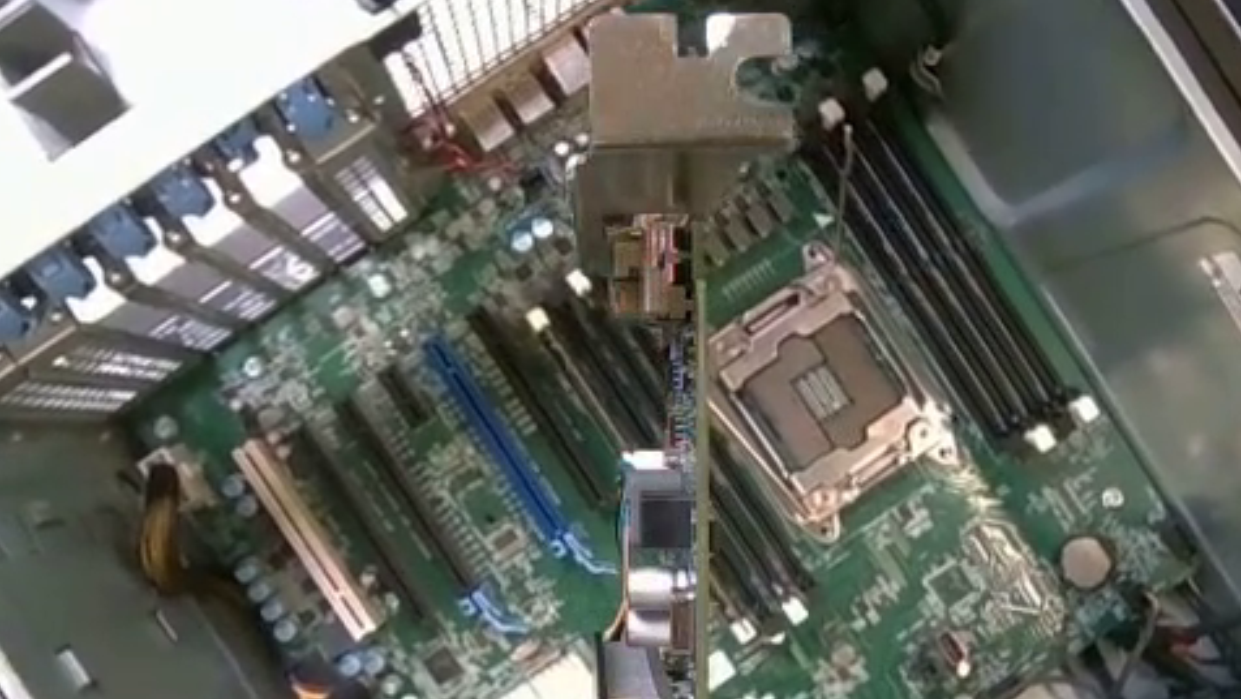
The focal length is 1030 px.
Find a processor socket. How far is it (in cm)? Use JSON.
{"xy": [819, 397], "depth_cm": 39.9}
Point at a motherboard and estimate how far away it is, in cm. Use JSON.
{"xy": [397, 457], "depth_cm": 39.9}
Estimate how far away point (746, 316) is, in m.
0.398
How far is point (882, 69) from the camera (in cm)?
40.3
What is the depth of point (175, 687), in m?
0.327
